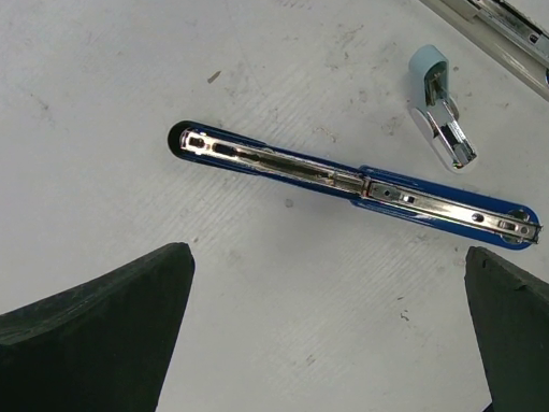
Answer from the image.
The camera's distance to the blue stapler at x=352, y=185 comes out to 334mm.
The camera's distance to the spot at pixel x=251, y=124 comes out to 360mm.
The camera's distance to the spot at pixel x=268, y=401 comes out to 381mm.
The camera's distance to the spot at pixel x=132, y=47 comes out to 360mm.
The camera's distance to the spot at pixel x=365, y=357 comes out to 372mm.
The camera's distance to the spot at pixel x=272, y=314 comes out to 373mm.
